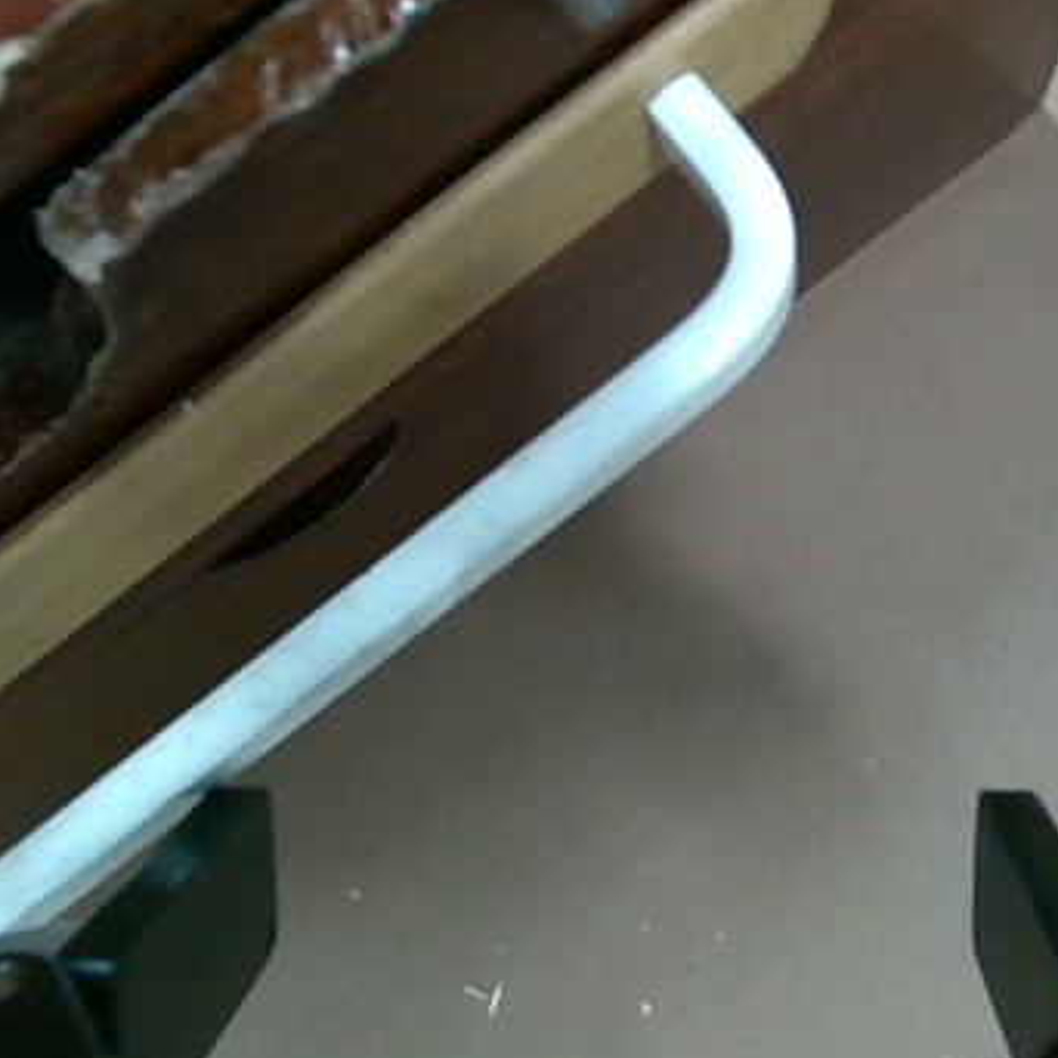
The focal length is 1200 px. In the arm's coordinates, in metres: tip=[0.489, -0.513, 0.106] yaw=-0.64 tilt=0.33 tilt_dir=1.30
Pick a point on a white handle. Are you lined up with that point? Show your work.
White handle: at (552, 477)
Where the gripper would land: (715, 776)
Offset right in the image ≈ 0.001 m
Offset up in the image ≈ 0.046 m
Image right, in the arm's axes = (cos(yaw), sin(yaw)) = (cos(-0.64), sin(-0.64)) = (0.802, -0.597)
Image up, in the arm's axes = (-sin(yaw), cos(yaw)) = (0.597, 0.802)
Move = offset right × image right + offset up × image up = 0.001 × (0.802, -0.597) + 0.046 × (0.597, 0.802) = (0.028, 0.036) m
Goal = tip + move = (0.489, -0.513) + (0.028, 0.036) = (0.517, -0.477) m
Length of the move = √(0.028² + 0.036²) = 0.046 m
Lined up (within 0.02 m)? 0.046 ≥ 0.02, so no
